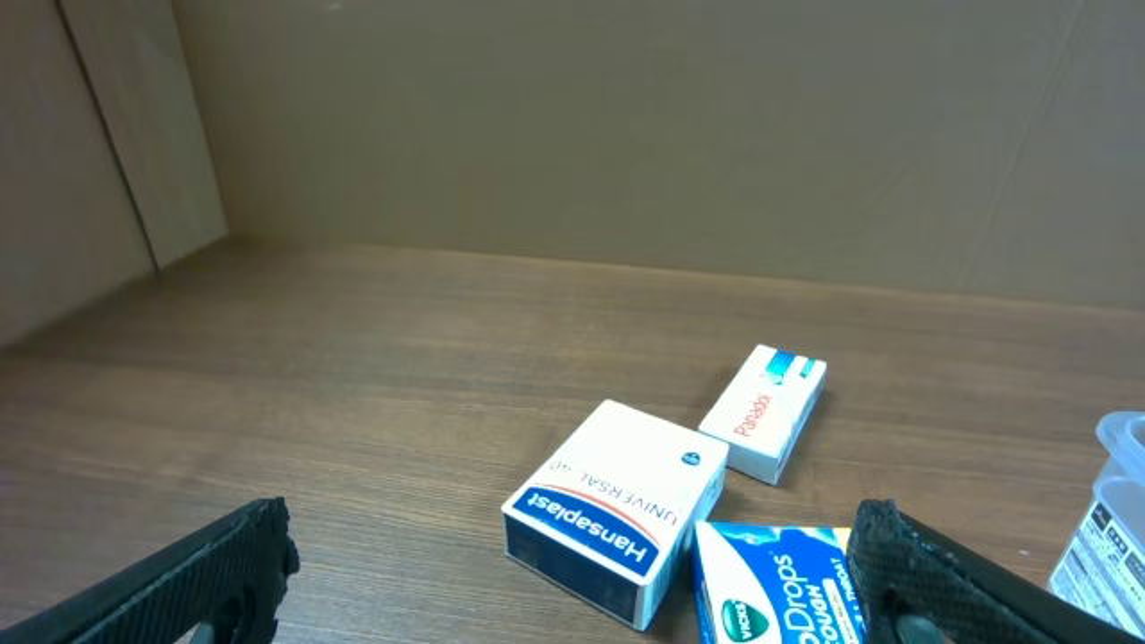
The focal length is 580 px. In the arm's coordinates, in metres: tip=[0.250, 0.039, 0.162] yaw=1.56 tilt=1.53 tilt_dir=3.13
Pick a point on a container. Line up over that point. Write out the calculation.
Container: at (1099, 573)
Spot straight below the gripper: below the picture
Gap right in the picture ≈ 0.208 m
Gap up in the picture ≈ 0.084 m
Picture right, in the arm's axes = (cos(yaw), sin(yaw)) = (cos(1.56), sin(1.56)) = (0.011, 1.000)
Picture up, in the arm's axes = (-sin(yaw), cos(yaw)) = (-1.000, 0.011)
Move = gap right · picture right + gap up · picture up = 0.208 · (0.011, 1.000) + 0.084 · (-1.000, 0.011) = (-0.082, 0.209) m
Target = tip + move = (0.250, 0.039) + (-0.082, 0.209) = (0.168, 0.248) m
Length of the move = √((-0.082)² + 0.209²) = 0.225 m
Already lined up (within 0.02 m)? 0.225 ≥ 0.02, so no
